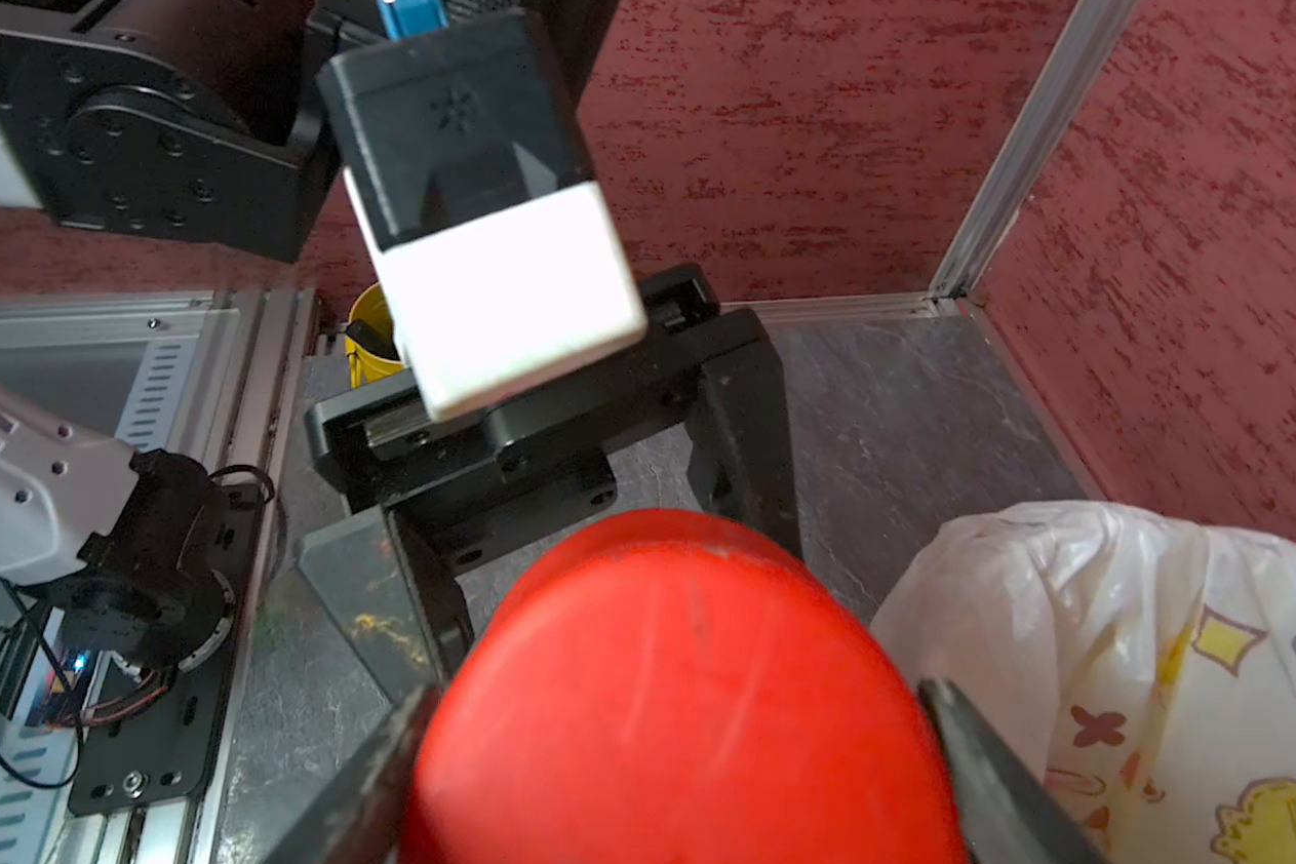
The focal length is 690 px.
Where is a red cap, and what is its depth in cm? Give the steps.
Pixel: (683, 793)
Edges: (426, 737), (934, 737)
Apparent size = 934 - 426 = 508 px
Physical size: about 5.6 cm
Distance = focal length * physical size / apparent size = 690 * 5.6 / 508 = 7.6 cm
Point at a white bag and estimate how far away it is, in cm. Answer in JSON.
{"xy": [1230, 716], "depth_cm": 26.1}
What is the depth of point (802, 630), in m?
0.077
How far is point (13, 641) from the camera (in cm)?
45.0
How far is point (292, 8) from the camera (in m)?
0.210
